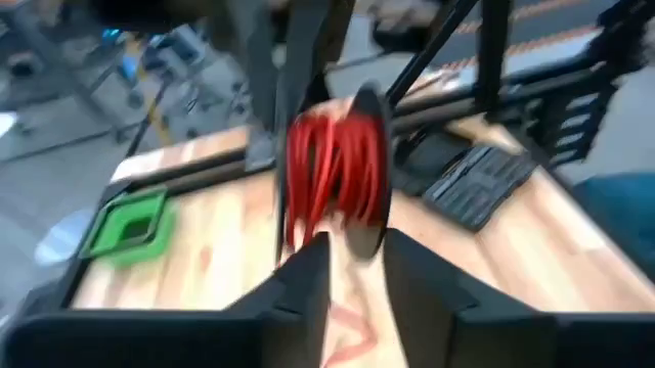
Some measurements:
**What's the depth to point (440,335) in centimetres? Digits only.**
6.4

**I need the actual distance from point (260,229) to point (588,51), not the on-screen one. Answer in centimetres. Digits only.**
70.3

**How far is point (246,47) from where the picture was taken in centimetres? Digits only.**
13.4

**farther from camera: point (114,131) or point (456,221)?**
point (114,131)

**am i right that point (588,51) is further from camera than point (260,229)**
Yep

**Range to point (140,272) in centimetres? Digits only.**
52.3

